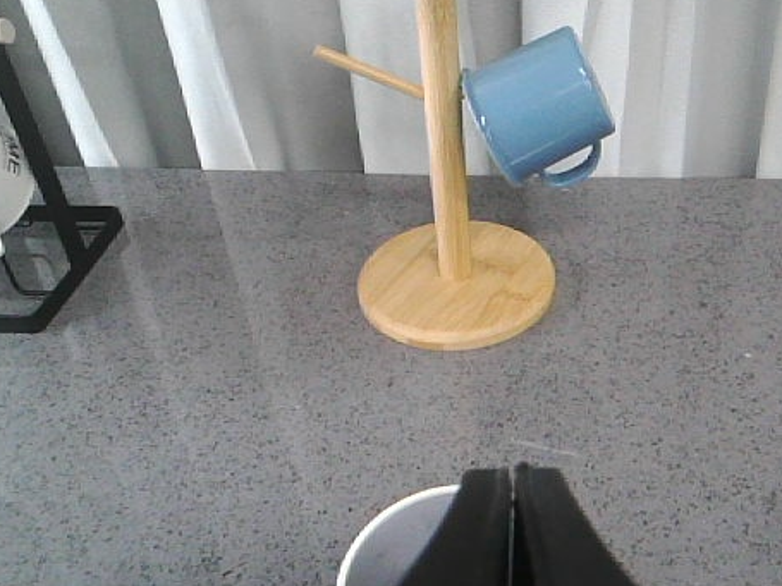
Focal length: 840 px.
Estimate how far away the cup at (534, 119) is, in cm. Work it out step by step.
Physical span ≈ 6.9 cm
Edges: (487, 141), (600, 91)
Apparent span = √((600 - 487)² + (141 - 91)²) = 124 px
Depth = focal length · physical span / apparent span = 840 · 6.9 / 124 = 46.7 cm
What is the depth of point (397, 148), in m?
0.686
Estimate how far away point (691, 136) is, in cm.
66.5
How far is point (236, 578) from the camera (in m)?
0.407
